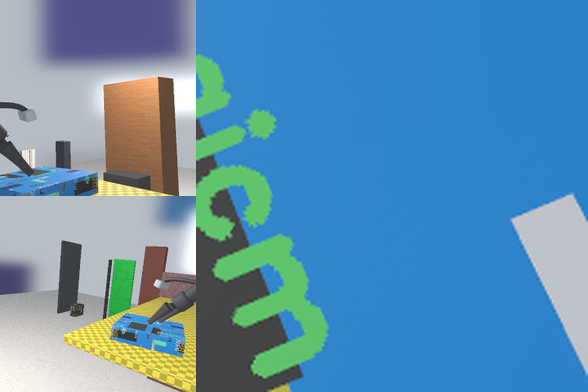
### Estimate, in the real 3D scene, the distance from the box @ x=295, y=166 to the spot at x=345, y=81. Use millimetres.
12mm

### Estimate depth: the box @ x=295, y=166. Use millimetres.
138mm

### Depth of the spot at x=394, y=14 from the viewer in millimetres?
144mm

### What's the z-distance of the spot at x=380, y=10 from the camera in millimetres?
144mm

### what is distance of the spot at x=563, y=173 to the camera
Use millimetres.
138mm

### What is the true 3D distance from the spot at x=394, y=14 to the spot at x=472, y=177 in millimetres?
23mm

